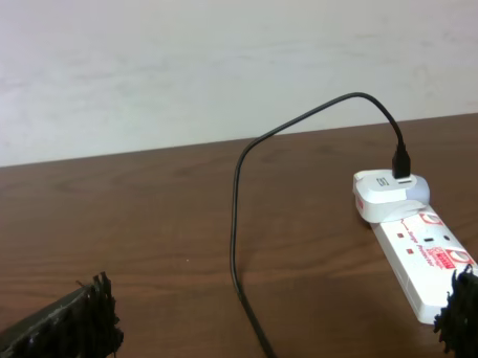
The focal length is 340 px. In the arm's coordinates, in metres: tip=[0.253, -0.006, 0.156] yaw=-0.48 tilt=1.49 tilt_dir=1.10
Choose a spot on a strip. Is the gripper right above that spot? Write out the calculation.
Strip: pixel (424, 251)
Where the gripper would land: below the picture
Gap right in the picture: about 0.119 m
Gap up in the picture: about 0.168 m
Picture right, in the arm's axes = (cos(yaw), sin(yaw)) = (cos(-0.48), sin(-0.48)) = (0.887, -0.462)
Picture up, in the arm's axes = (-sin(yaw), cos(yaw)) = (0.462, 0.887)
Move = gap right * picture right + gap up * picture up = 0.119 * (0.887, -0.462) + 0.168 * (0.462, 0.887) = (0.183, 0.094) m
Target = tip + move = (0.253, -0.006) + (0.183, 0.094) = (0.436, 0.088) m
Distance to move = sqrt(0.183^2 + 0.094^2) = 0.206 m
Lined up (within 0.02 m)? 0.206 >= 0.02, so no
